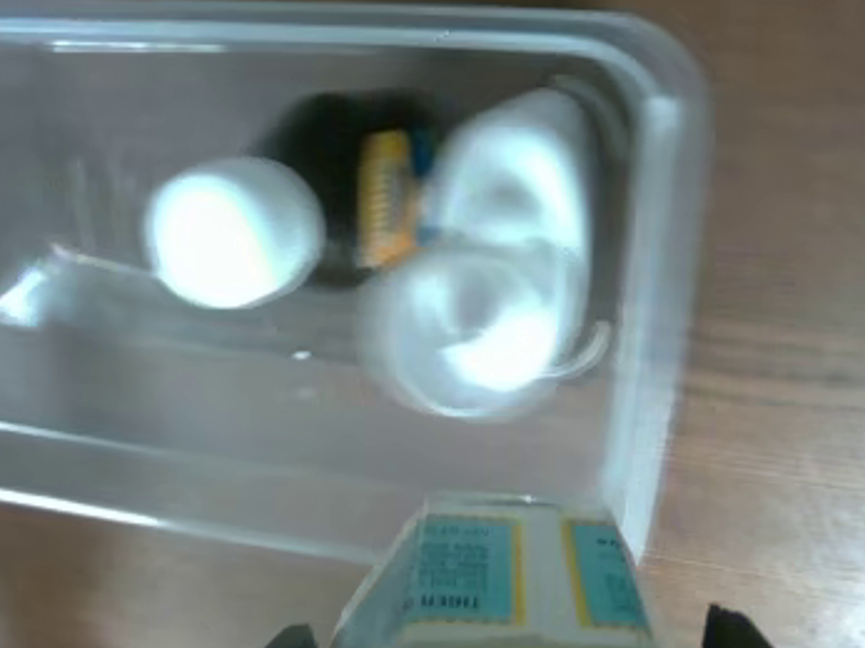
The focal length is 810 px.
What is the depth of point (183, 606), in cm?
37.7
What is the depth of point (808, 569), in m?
0.29
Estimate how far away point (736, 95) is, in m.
0.24
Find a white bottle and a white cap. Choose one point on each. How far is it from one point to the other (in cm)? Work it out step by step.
White bottle: at (472, 310), depth ≈ 16.0 cm
White cap: at (235, 228), depth ≈ 16.5 cm
Offset across the image ≈ 5.1 cm
Depth offset = 16.5 - 16.0 = 0.5 cm
Distance = √(offset across the image² + depth offset²) = √(5.1² + 0.5²) = 5.1 cm
